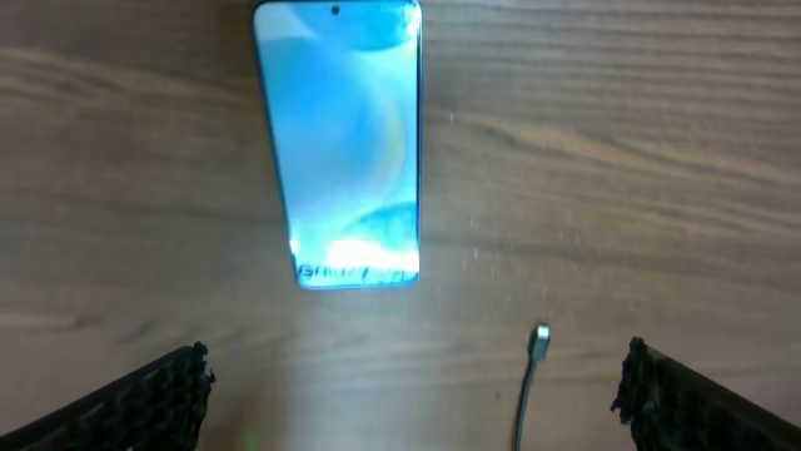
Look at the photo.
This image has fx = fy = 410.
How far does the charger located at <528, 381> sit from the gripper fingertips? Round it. 26 cm
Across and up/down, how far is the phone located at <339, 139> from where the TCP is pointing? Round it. Left 3 cm, up 2 cm
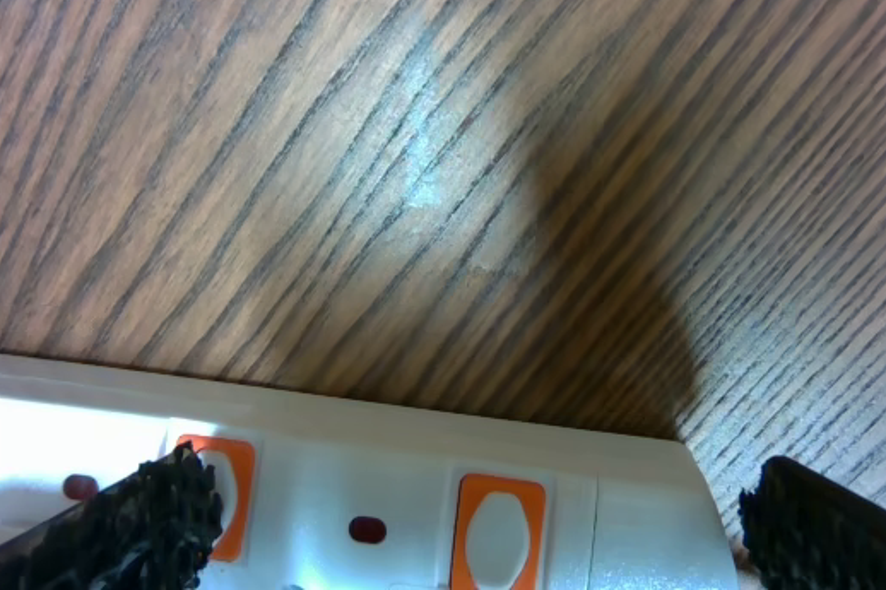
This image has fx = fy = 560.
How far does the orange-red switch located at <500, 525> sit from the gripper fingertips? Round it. 1 cm
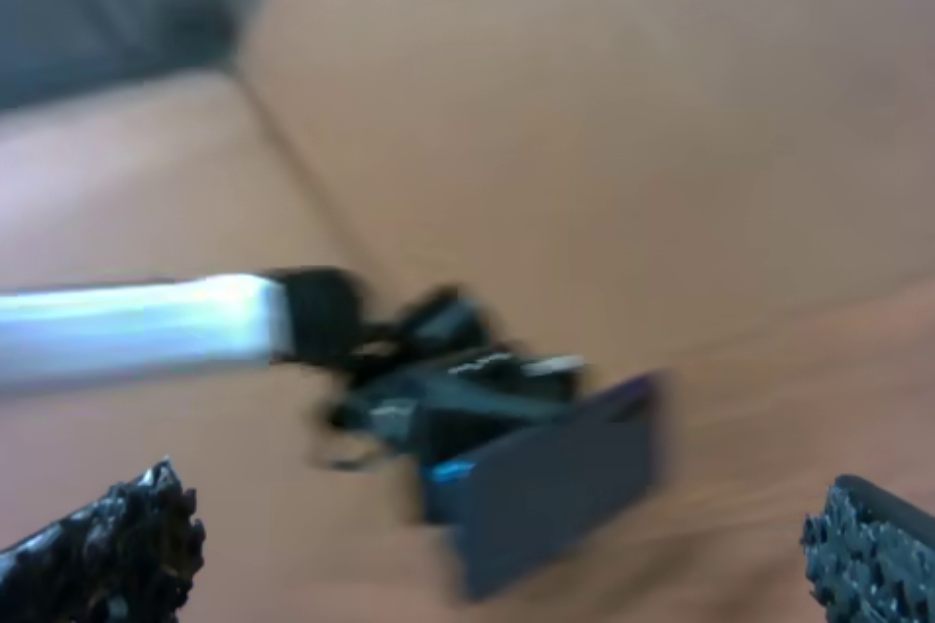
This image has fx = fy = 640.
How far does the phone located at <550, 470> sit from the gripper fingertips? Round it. 24 cm
